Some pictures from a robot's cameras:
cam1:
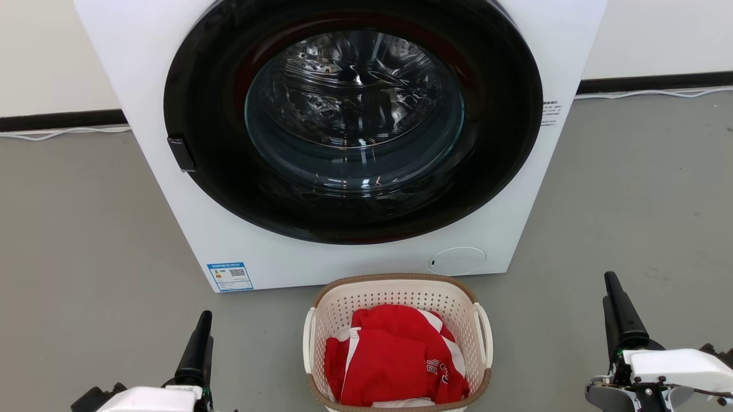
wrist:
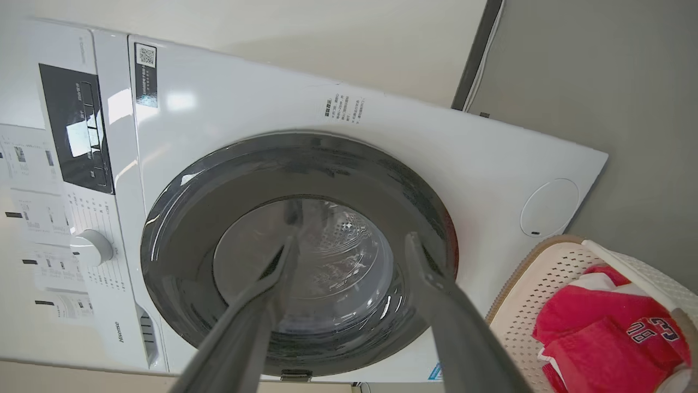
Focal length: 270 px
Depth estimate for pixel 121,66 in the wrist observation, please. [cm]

~29.2cm

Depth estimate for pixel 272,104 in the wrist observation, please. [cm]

~31.6cm

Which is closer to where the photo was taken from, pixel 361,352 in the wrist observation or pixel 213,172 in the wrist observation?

pixel 213,172 in the wrist observation

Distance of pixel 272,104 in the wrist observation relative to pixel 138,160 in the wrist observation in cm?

~19.1cm

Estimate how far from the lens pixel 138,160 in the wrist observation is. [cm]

~33.7cm

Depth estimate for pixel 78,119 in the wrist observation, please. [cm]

~31.7cm

